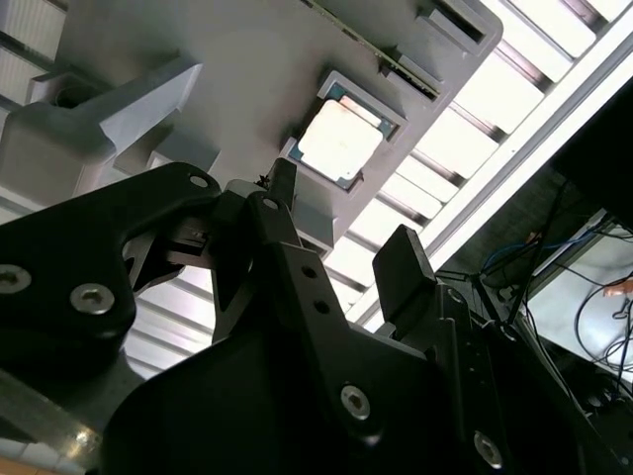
<question>How far from the camera would you say point (261,241) is? Round it.</question>
<answer>Roughly 10 cm</answer>
<question>I'd like to know the distance between point (261,241) and point (295,291). Round it.</question>
<answer>Roughly 2 cm</answer>
<question>Please estimate how far point (464,434) lies from point (496,114). Round it.</question>
<answer>Roughly 24 cm</answer>
<question>Tell me the distance from the viewpoint to point (464,434). Round it.</question>
<answer>Roughly 7 cm</answer>
<question>Quick check: how far is point (148,106) from point (266,219)? Round it.</question>
<answer>Roughly 12 cm</answer>
